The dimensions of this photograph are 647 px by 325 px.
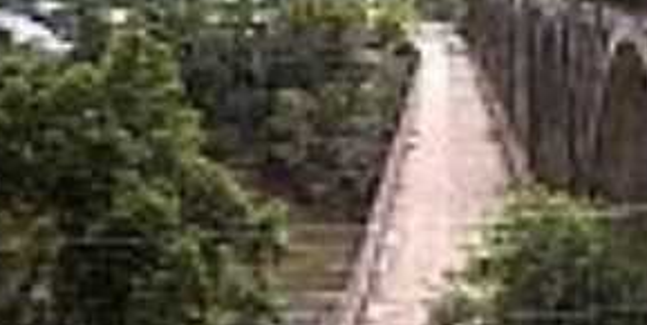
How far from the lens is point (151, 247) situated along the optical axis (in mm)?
29716

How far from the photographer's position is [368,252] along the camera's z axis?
4640 cm

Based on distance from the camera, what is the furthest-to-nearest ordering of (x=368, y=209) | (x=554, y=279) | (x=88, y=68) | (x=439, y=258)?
(x=368, y=209) > (x=439, y=258) > (x=88, y=68) > (x=554, y=279)

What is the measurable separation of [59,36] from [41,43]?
1753cm

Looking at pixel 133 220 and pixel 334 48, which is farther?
pixel 334 48

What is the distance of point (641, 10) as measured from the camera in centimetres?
2794

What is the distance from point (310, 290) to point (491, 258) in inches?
1103

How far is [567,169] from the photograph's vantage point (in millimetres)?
45432

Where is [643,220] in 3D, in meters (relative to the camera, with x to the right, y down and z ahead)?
(4.62, 0.84, 30.71)

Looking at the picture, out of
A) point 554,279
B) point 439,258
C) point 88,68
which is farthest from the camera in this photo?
point 439,258

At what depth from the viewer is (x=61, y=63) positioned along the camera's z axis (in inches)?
1483

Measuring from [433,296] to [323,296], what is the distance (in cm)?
1798

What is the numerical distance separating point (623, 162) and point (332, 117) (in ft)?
107

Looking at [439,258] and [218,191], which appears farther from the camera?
[439,258]

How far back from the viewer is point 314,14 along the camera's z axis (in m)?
74.2

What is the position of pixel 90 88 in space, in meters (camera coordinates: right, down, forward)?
(-3.47, -1.10, 32.14)

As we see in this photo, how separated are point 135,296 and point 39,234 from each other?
158 centimetres

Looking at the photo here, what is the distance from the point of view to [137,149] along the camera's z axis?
31.8 m

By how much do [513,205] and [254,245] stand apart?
6.49 meters

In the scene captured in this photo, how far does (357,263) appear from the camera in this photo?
164 ft

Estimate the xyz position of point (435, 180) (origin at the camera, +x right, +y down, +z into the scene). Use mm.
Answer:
(2904, 465, 55486)

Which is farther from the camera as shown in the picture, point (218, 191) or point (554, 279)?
point (218, 191)

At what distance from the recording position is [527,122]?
2292 inches
